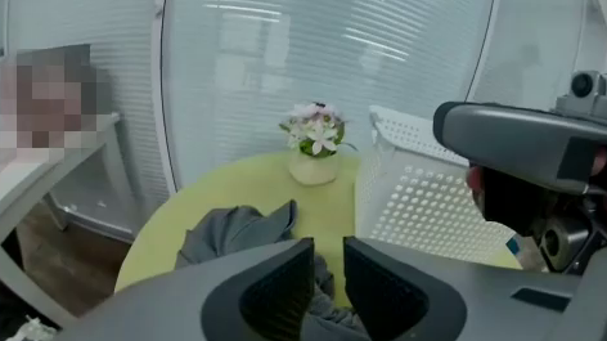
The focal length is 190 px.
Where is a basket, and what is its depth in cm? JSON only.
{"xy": [414, 200], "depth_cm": 26.5}
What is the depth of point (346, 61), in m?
0.585
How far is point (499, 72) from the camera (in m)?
0.671
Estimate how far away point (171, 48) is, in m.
0.456
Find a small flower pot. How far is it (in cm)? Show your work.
Pixel: (309, 170)
Endpoints: (288, 166), (338, 170)
Apparent span = sqrt((338 - 288)**2 + (170 - 166)**2) = 50 px
True span ~ 12.6 cm
Depth = focal length * true span / apparent span = 190 * 12.6 / 50 = 47.9 cm
